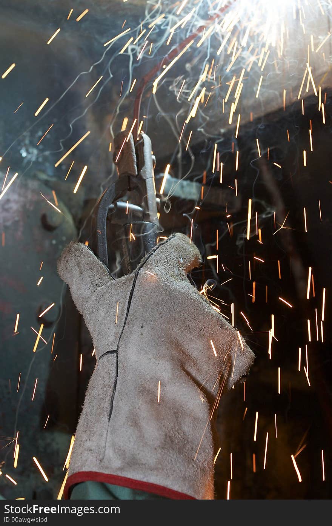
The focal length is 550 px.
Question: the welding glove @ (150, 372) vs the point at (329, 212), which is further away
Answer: point at (329, 212)

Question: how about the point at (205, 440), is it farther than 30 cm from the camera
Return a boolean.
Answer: True

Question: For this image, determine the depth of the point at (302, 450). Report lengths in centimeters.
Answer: 83.6

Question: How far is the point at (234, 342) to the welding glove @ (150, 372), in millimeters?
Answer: 97

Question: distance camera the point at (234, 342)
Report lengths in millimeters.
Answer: 590

